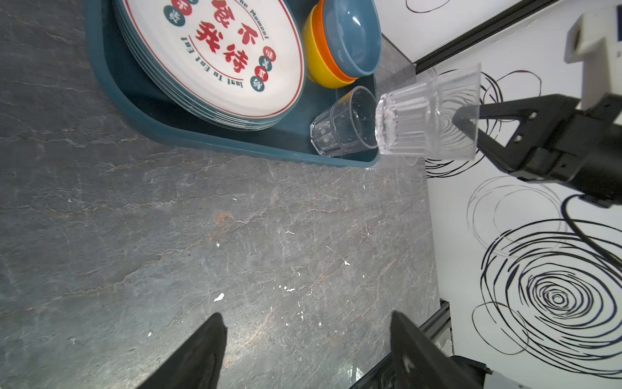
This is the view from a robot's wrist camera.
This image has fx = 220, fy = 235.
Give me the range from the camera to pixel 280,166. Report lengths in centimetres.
31
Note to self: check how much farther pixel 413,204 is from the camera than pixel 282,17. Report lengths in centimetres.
30
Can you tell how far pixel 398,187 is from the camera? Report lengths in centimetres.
55
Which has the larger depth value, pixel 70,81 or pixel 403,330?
pixel 70,81
